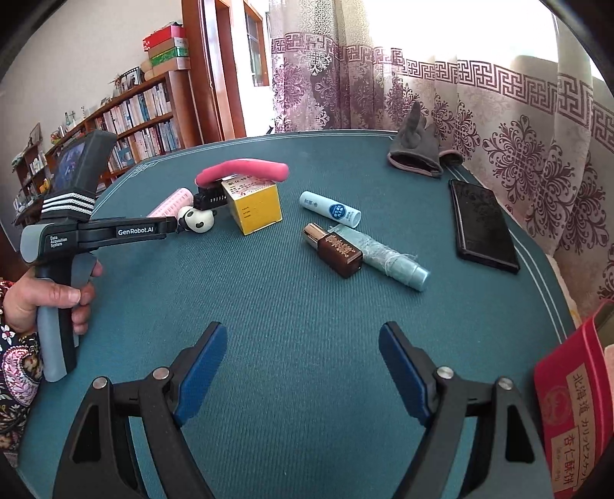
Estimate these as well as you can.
Need the camera-distance difference: the spot at (x=338, y=303) minus the spot at (x=193, y=382). 9.9 centimetres
Which sits further from the lens, the spot at (x=476, y=129) or the spot at (x=427, y=106)? the spot at (x=427, y=106)
Estimate how far from the lens the spot at (x=464, y=381) is. 6.1 centimetres
Pick the nearer of the spot at (x=316, y=423) and the spot at (x=199, y=137). the spot at (x=316, y=423)
